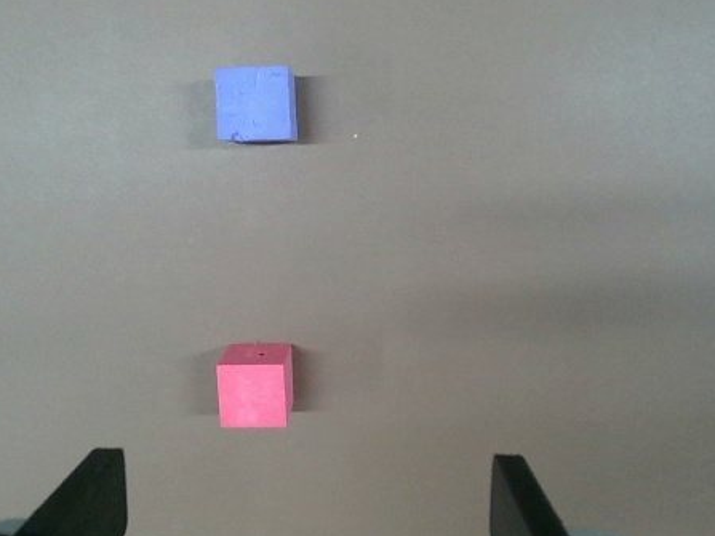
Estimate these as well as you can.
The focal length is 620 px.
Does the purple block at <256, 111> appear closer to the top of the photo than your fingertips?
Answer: yep
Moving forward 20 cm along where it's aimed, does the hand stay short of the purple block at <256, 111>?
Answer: yep
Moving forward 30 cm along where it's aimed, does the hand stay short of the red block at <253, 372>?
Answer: yep
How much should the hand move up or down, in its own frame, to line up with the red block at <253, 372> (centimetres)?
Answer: down 7.4
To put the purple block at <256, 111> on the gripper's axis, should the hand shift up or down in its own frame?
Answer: up
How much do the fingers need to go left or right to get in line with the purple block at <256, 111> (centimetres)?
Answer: left 6.6
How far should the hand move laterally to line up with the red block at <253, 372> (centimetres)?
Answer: left 7.4
